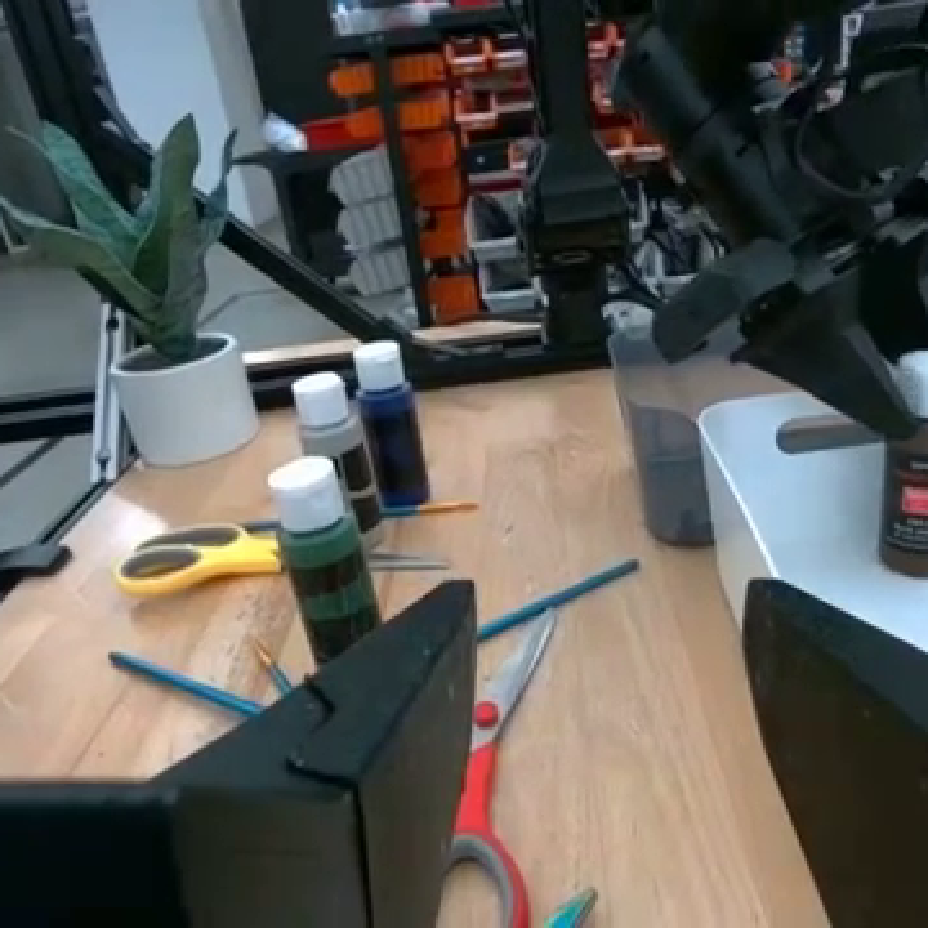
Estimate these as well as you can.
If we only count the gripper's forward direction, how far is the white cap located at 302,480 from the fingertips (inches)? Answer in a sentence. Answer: To be level with the white cap located at 302,480, the gripper must still advance 8.4in.
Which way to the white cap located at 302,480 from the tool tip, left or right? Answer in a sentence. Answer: From the hand's current position, the white cap located at 302,480 is to the left.
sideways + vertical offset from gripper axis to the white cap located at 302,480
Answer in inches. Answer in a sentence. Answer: The sideways and vertical offset from the gripper's axis to the white cap located at 302,480 is 3.9in to the left and 2.6in down.
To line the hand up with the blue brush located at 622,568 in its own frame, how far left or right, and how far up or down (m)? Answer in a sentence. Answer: Aligning the claw with the blue brush located at 622,568 in the end effector's frame takes 0.041m to the right and 0.140m down.
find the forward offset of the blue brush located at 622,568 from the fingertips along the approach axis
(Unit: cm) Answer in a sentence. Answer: The forward offset of the blue brush located at 622,568 from the gripper's fingertips along the approach axis is 27.9cm.
